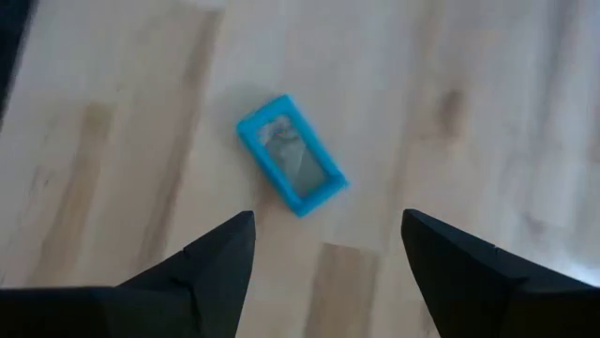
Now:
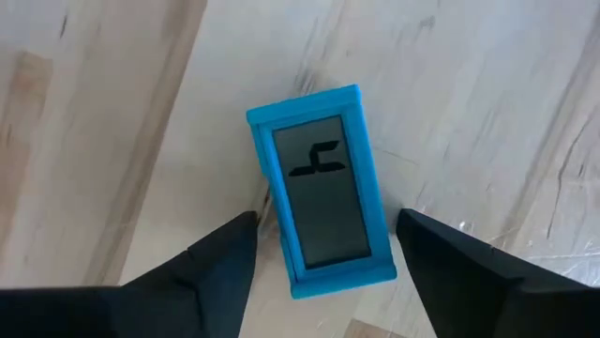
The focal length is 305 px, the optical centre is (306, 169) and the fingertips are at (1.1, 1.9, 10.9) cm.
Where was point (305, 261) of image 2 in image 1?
[296, 195]
